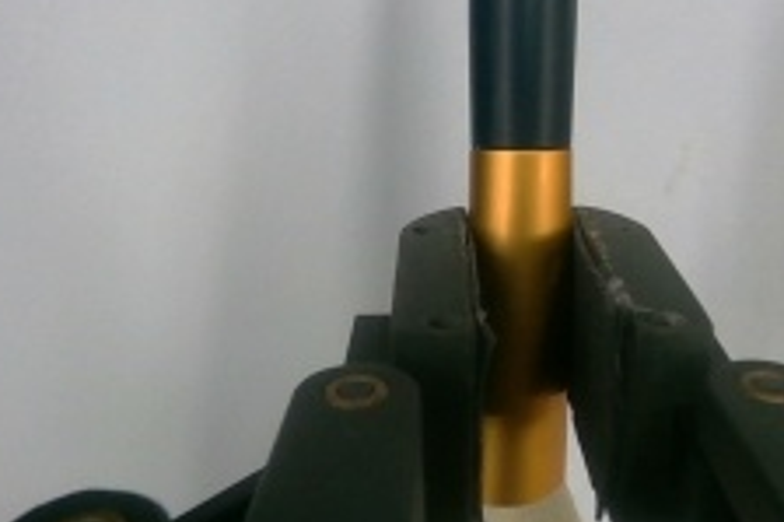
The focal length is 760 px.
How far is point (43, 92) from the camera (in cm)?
20.2
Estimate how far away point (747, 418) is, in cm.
6.9
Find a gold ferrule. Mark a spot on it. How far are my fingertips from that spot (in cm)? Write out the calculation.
Where the fingertips would meet: at (524, 356), depth ≈ 11.2 cm
Gold ferrule: at (519, 176), depth ≈ 8.8 cm
Ahead = object depth − fingertip depth = 8.8 − 11.2 = -2.4 cm
Right of the fingertips ≈ -0.2 cm
Down from the fingertips ≈ -2.2 cm
Straight-line distance = √(ahead² + right² + down²) = √((-2.4)² + (-0.2)² + (-2.2)²) = 3.3 cm
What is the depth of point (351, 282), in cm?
18.9
